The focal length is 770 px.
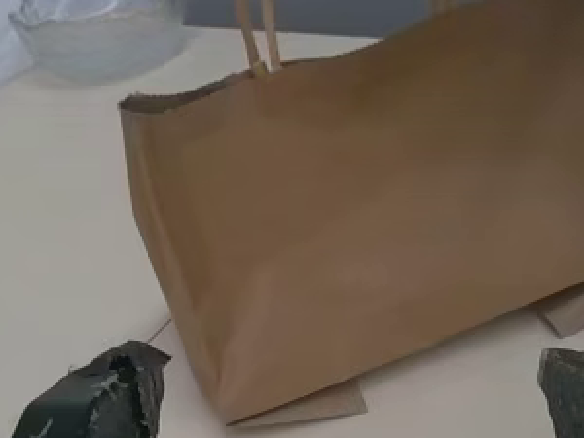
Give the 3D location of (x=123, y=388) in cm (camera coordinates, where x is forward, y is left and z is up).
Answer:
(8.4, 1.9, -1.9)

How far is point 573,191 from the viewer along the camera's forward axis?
323 mm

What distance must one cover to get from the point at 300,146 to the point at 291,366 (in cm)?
8.6

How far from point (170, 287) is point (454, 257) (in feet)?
0.379

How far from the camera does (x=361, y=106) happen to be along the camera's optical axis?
305mm

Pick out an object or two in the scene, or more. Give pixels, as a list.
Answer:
- clear glass bowl [98, 22]

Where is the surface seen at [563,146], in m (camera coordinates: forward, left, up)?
(0.322, -0.113, 0.029)

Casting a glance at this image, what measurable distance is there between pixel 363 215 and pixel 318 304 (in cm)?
4.0

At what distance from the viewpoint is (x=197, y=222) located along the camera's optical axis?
0.952 ft

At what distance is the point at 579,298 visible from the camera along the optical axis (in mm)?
326

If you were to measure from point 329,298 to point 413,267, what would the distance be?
0.037 metres

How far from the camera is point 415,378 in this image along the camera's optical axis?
31.7 cm

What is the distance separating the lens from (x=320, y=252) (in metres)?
0.307

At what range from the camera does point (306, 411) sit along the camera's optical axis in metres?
0.305

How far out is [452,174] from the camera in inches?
12.43
